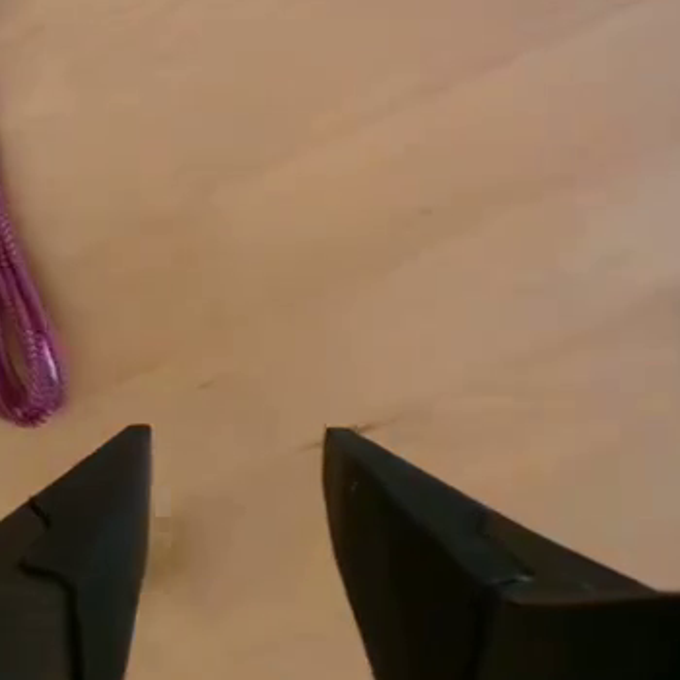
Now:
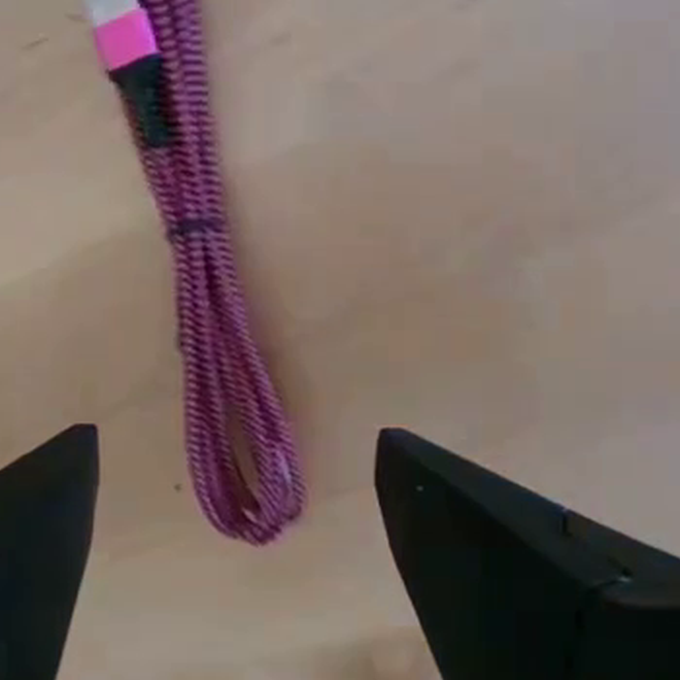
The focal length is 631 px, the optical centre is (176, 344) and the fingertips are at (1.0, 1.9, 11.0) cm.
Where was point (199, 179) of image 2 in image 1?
out of view
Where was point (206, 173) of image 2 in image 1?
out of view
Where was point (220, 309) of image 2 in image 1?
out of view
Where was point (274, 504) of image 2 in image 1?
[42, 389]
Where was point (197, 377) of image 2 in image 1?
out of view
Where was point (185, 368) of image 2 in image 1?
out of view
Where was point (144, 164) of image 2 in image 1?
out of view
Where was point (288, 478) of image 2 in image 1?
[54, 374]
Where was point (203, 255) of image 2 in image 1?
out of view
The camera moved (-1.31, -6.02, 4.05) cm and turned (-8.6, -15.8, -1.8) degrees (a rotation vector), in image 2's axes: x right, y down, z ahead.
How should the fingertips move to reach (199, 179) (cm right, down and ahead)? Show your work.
Match in image 1: out of view, so can't triangulate
Estimated depth ~ 15.9 cm
Right of the camera = (x - centre x) * depth / focal length = (199 - 176) * 15.9 / 631 = 0.6 cm
Down from the camera = (y - centre y) * depth / focal length = (179 - 344) * 15.9 / 631 = -4.2 cm
Offset = (right, down, depth) - fingertips = (0.6, -4.2, 15.9) - (1.0, 1.9, 11.0) = (-0.4, -6.1, 4.9) cm
If I closed now, would that point be between the fingertips? no
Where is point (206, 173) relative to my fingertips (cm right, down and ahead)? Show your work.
Match in image 1: out of view, so can't triangulate
Estimated depth ~ 16.1 cm
Right of the camera = (x - centre x) * depth / focal length = (206 - 176) * 16.1 / 631 = 0.8 cm
Down from the camera = (y - centre y) * depth / focal length = (173 - 344) * 16.1 / 631 = -4.4 cm
Offset = (right, down, depth) - fingertips = (0.8, -4.4, 16.1) - (1.0, 1.9, 11.0) = (-0.2, -6.3, 5.1) cm
If I closed now, would that point be between the fingertips? no
